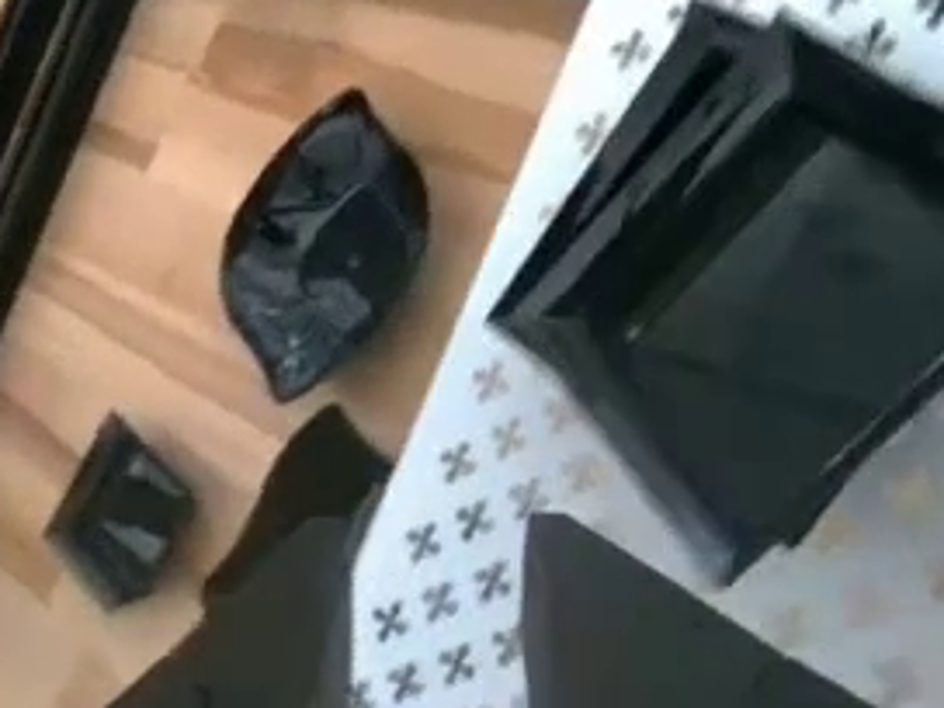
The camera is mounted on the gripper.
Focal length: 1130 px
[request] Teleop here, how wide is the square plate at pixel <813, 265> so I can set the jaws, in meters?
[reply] Approximately 0.064 m
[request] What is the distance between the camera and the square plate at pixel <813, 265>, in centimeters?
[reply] Approximately 16.0 cm
